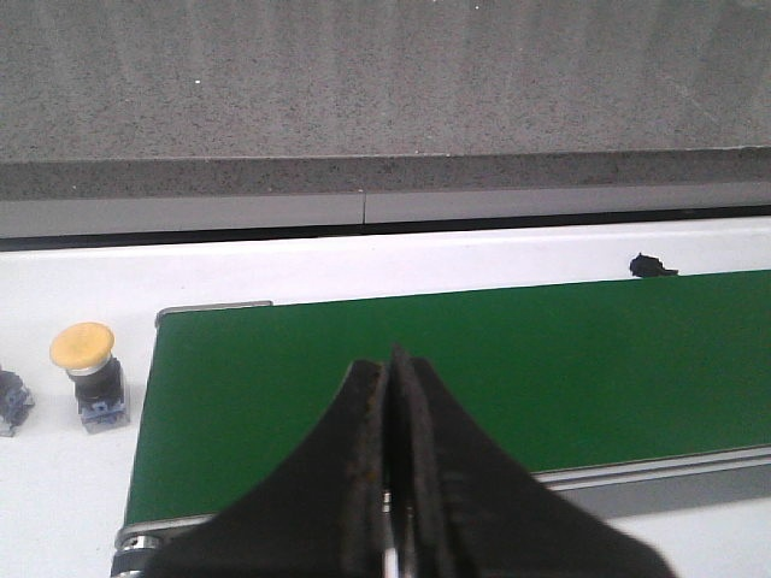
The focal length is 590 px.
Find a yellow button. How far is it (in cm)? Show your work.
Position in the image: (81, 346)
Edges: (51, 346), (112, 346)
Size in the image = 112 - 51 = 61 px
Actual size ~ 3.7 cm
Distance = focal length * actual size / size in the image = 590 * 3.7 / 61 = 35.8 cm
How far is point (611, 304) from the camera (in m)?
0.443
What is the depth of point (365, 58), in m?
0.686
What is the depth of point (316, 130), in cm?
56.0
